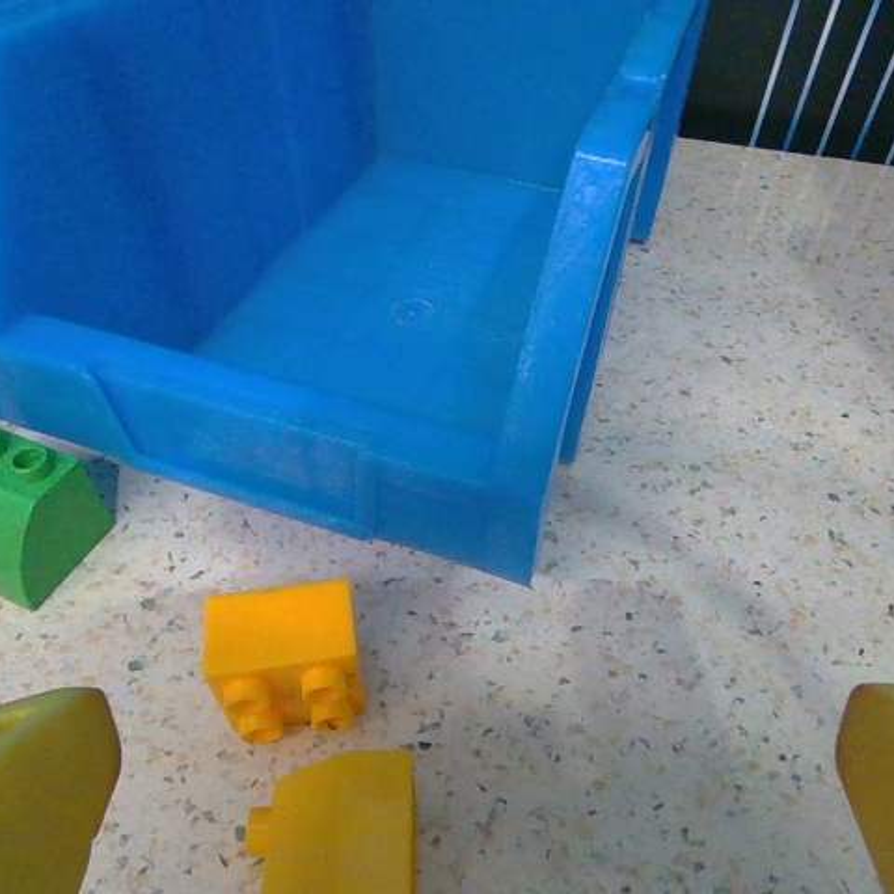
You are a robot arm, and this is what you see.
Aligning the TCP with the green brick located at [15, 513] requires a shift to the left.
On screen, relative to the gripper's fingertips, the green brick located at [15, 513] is higher.
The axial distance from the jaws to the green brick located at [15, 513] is 8.4 centimeters.
